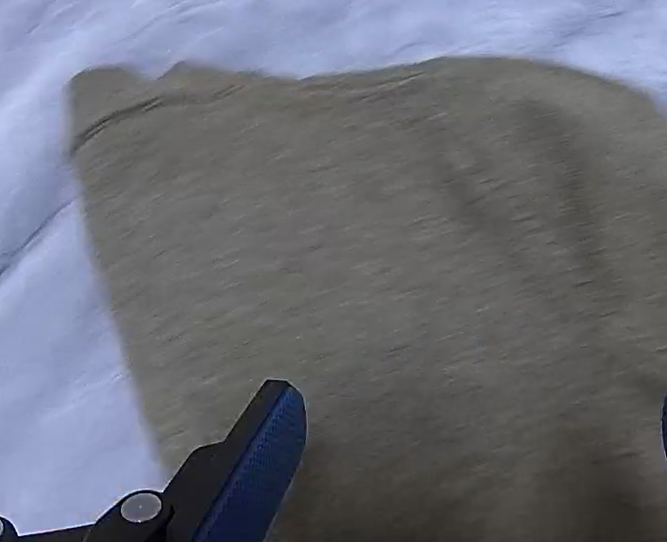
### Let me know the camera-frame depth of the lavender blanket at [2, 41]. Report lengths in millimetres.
Approximately 226 mm.

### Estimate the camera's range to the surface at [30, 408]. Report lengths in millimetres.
Approximately 196 mm.

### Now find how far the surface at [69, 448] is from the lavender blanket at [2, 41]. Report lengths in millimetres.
Approximately 175 mm.

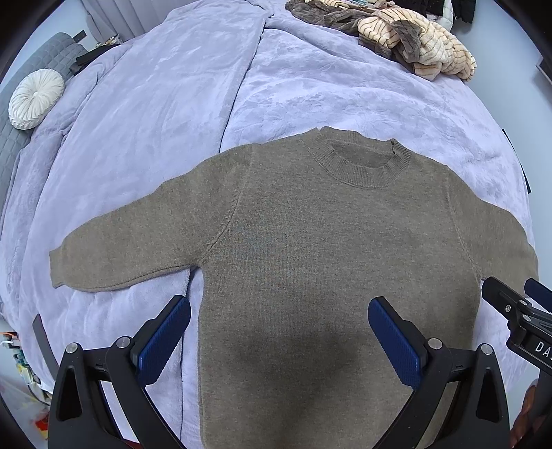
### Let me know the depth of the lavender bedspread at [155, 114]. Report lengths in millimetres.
Approximately 319 mm.

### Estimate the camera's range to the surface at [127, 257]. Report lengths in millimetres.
Approximately 254 mm.

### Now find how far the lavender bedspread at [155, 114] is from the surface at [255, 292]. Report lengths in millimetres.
Approximately 380 mm.

